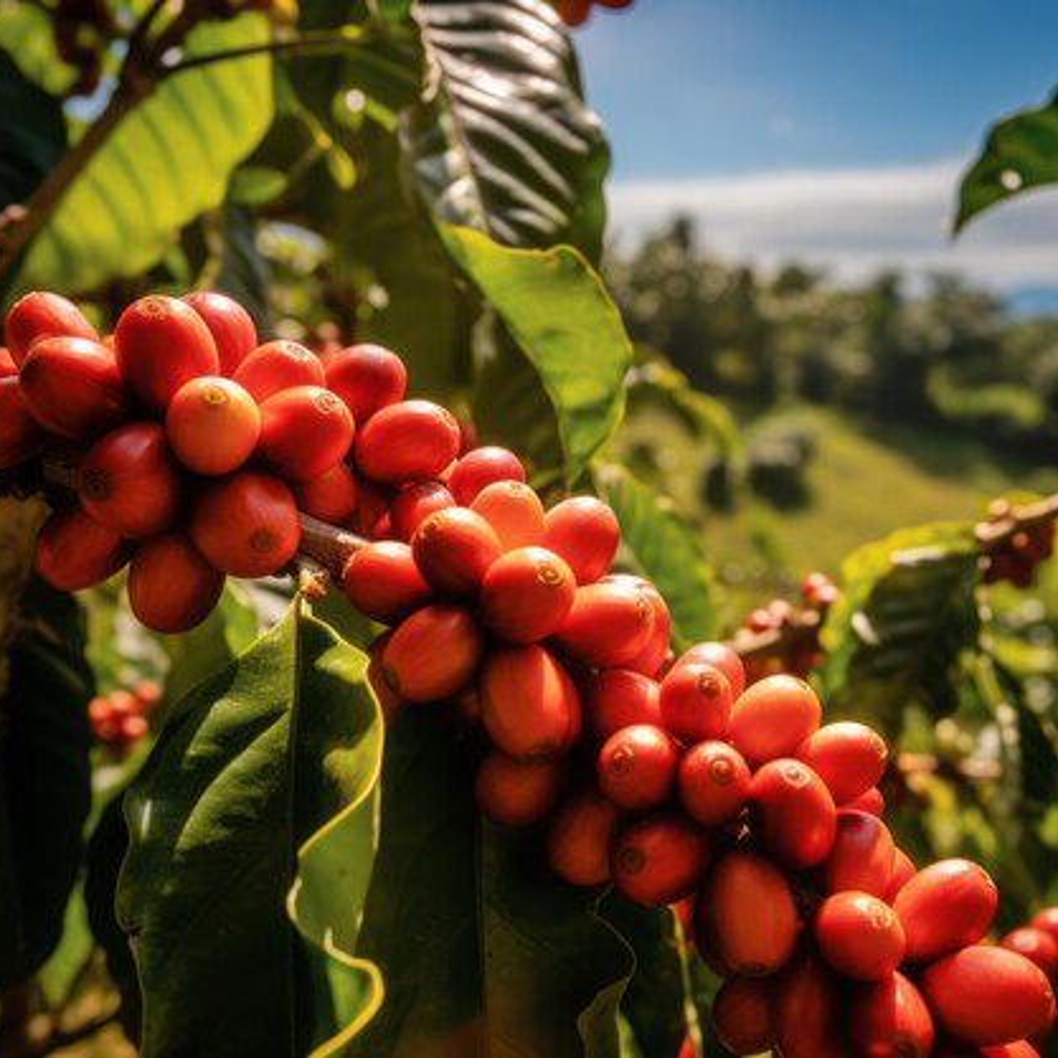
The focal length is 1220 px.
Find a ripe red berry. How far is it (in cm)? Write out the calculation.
Location: (749, 914)
Opposite edges: (734, 851), (764, 975)
Size in pixels = sqrt((764 - 734)^2 + (975 - 851)^2) = 128 px
True size ≈ 1.4 cm
Depth = focal length * true size / size in pixels = 1220 * 1.4 / 128 = 13.3 cm
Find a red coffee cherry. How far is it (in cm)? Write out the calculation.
Location: (988, 995)
Opposite edges: (922, 983), (1056, 1008)
Size in pixels = sqrt((1056 - 922)^2 + (1008 - 983)^2) = 136 px
True size ≈ 1.5 cm
Depth = focal length * true size / size in pixels = 1220 * 1.5 / 136 = 13.5 cm
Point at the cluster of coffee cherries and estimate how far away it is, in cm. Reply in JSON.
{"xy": [176, 440], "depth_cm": 14.1}
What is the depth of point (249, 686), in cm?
15.3
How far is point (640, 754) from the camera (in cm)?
13.5
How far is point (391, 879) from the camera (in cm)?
14.6
